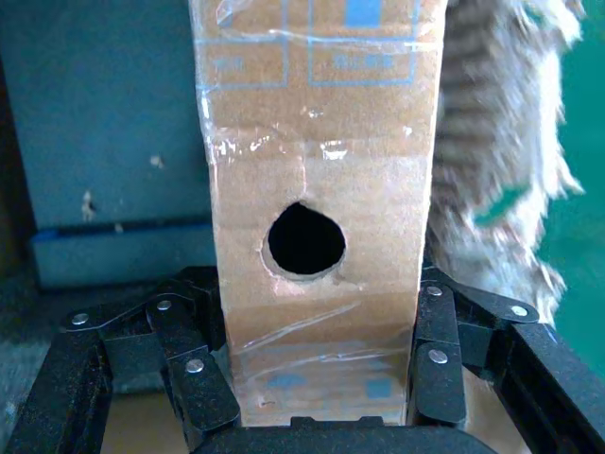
### Camera-to-point (254,145) range? Roughly is fine.
about 9 centimeters

### Where along the depth axis is point (422,188), counting from the camera? Roughly is fine.
about 10 centimeters

### Point (80,216): less than 70 centimeters from camera?
yes

### How far is point (282,365) away from point (112,58)? Roughly is fine.
about 28 centimeters

### Could you estimate how far point (319,149) is from the camera? Roughly is fine.
about 9 centimeters

### Which of these is closer to the viewer: point (392,119) or point (112,58)?
point (392,119)

### Is point (282,365) less than 30 centimeters from the camera?
yes

### I'm wondering how far point (80,216) is from point (392,119). Roughly is fine.
about 30 centimeters

